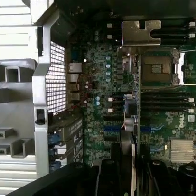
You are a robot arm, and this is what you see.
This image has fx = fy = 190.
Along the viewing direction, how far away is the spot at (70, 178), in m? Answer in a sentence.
The depth of the spot at (70, 178) is 0.092 metres.

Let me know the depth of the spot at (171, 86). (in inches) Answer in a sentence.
Along the camera's viewing axis, the spot at (171, 86) is 13.4 inches out.

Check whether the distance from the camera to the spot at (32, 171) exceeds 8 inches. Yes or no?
yes

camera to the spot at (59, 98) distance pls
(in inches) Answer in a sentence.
The z-distance from the camera to the spot at (59, 98) is 12.1 inches.

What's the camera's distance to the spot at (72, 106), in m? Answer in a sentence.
Relative to the camera, the spot at (72, 106) sits at a depth of 0.357 metres.

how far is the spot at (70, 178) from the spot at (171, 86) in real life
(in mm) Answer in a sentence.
The 3D distance between the spot at (171, 86) and the spot at (70, 178) comes to 297 millimetres.

